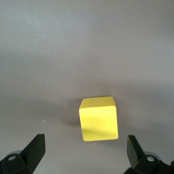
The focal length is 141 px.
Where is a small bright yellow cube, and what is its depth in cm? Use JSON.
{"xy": [99, 118], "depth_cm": 18.9}
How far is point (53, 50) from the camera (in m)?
0.216
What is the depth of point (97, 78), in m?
0.224
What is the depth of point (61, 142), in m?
0.250
